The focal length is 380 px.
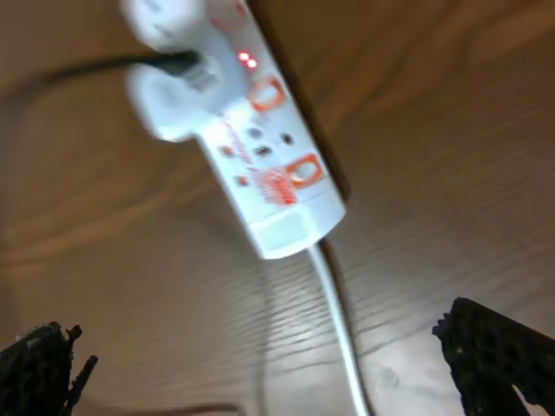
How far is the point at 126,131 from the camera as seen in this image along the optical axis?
290mm

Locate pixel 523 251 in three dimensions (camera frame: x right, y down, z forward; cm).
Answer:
(16.1, 2.9, 26.2)

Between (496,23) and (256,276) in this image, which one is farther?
(256,276)

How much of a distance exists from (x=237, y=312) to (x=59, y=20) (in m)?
0.274

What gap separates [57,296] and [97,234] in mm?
87

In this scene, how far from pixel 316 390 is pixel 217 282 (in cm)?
12.1

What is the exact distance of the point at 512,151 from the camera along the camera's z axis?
0.251 meters

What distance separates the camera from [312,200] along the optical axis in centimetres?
25.4

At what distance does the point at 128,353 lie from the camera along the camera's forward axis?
0.343 metres

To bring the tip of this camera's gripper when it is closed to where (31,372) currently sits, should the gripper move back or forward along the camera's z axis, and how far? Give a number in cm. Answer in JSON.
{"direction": "back", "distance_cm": 1.8}

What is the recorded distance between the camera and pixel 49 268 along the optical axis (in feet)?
1.107

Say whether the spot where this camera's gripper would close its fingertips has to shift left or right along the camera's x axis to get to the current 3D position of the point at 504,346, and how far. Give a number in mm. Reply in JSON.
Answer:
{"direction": "right", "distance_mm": 52}

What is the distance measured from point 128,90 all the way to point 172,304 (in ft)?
0.596

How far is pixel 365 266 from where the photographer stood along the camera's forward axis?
283 millimetres

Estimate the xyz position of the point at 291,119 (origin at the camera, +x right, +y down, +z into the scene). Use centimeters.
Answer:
(0.9, -5.8, 24.6)

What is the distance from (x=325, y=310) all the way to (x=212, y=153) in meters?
0.148

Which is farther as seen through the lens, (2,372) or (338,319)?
(338,319)

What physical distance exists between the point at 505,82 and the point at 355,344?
0.208 metres

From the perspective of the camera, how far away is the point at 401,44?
0.247 metres

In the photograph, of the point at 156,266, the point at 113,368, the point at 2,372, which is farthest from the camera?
the point at 113,368

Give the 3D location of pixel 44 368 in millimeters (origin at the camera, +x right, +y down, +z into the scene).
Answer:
(-54, 37, 82)

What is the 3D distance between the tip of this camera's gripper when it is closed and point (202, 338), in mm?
248

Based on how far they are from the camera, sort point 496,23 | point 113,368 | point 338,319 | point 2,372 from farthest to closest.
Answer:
point 113,368, point 338,319, point 496,23, point 2,372

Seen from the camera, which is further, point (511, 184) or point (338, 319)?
point (338, 319)

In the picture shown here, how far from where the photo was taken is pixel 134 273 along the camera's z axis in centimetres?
32.0

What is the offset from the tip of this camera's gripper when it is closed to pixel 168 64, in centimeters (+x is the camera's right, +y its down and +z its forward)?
(-4.6, -10.8, 9.1)

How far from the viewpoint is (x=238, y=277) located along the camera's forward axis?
0.302 m
